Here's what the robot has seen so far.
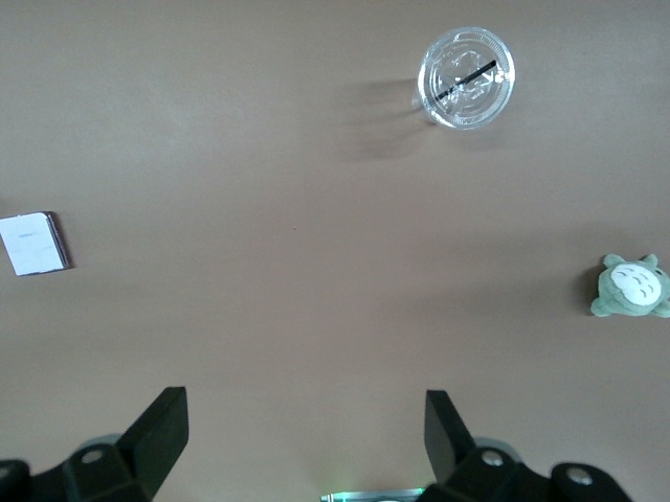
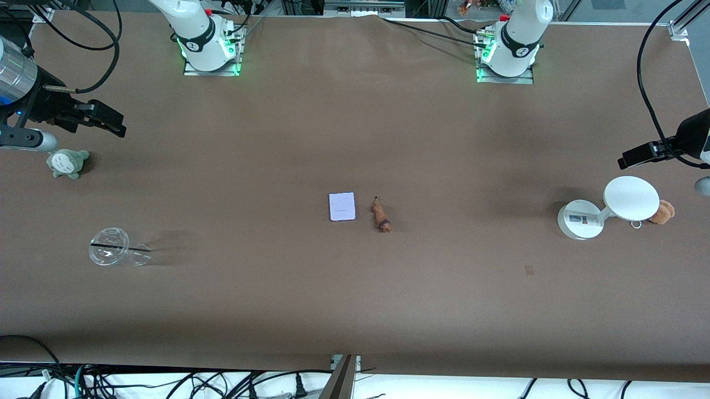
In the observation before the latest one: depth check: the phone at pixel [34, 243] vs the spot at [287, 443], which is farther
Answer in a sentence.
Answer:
For the phone at pixel [34, 243] versus the spot at [287, 443], the deeper object is the spot at [287, 443].
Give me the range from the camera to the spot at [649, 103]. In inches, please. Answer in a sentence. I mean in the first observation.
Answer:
The spot at [649, 103] appears at a camera distance of 21.6 inches.
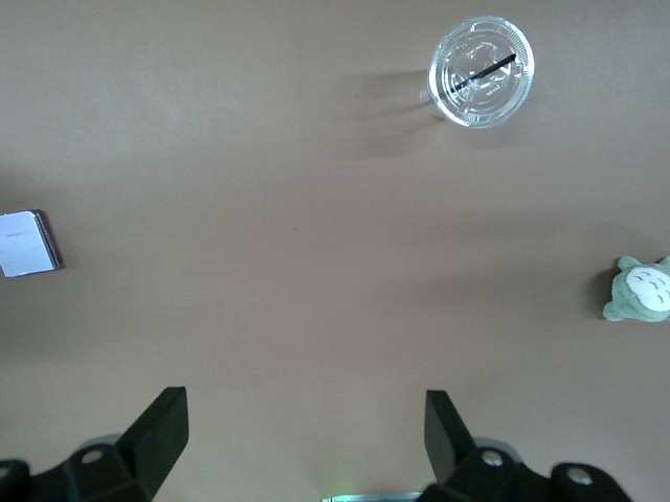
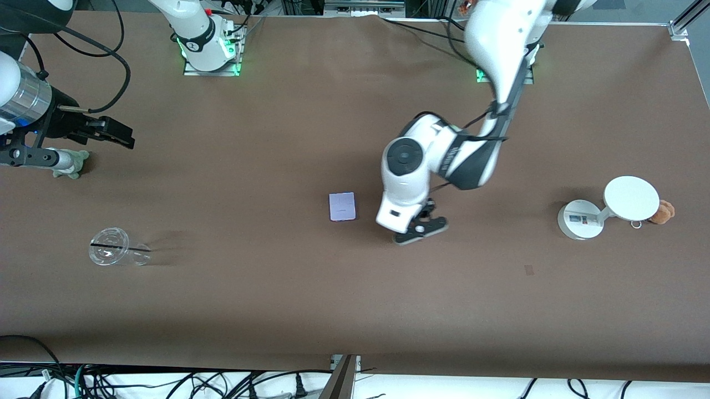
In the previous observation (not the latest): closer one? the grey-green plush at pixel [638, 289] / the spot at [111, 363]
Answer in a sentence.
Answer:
Of the spot at [111, 363] and the grey-green plush at pixel [638, 289], the one nearer the lens is the grey-green plush at pixel [638, 289].
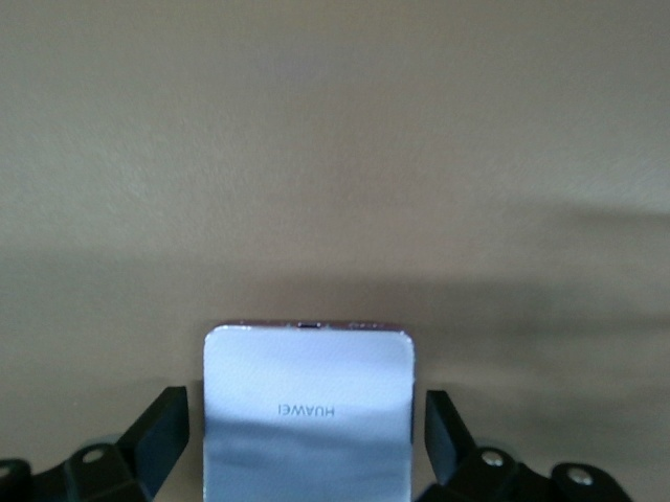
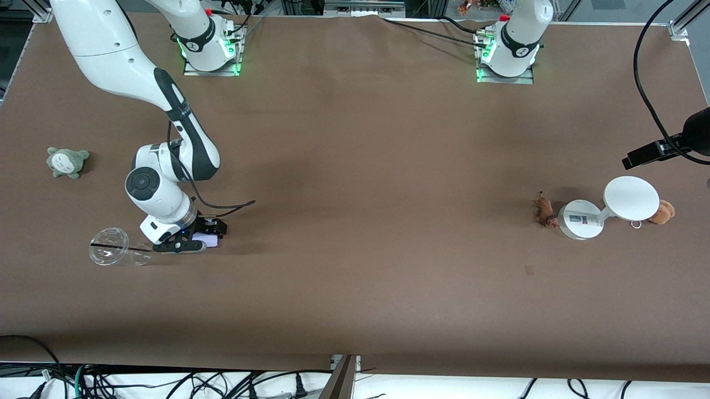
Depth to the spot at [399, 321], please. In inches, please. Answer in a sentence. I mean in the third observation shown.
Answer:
The depth at the spot at [399, 321] is 23.5 inches.
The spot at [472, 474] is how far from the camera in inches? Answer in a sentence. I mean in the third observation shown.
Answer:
In camera coordinates, the spot at [472, 474] has a depth of 3.9 inches.
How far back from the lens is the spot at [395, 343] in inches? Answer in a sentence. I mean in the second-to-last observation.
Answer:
In camera coordinates, the spot at [395, 343] has a depth of 5.5 inches.
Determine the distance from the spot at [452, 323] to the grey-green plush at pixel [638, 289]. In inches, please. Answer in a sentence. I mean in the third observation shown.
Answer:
The estimated distance from the grey-green plush at pixel [638, 289] to the spot at [452, 323] is 9.5 inches.
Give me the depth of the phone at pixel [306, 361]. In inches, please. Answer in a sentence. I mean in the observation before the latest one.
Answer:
In camera coordinates, the phone at pixel [306, 361] has a depth of 5.5 inches.
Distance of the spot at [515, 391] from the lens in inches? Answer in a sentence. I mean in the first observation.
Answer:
The spot at [515, 391] sits 25.5 inches from the camera.
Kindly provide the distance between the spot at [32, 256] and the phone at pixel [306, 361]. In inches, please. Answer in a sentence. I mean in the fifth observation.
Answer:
The segment joining the spot at [32, 256] and the phone at pixel [306, 361] has a length of 4.4 inches.
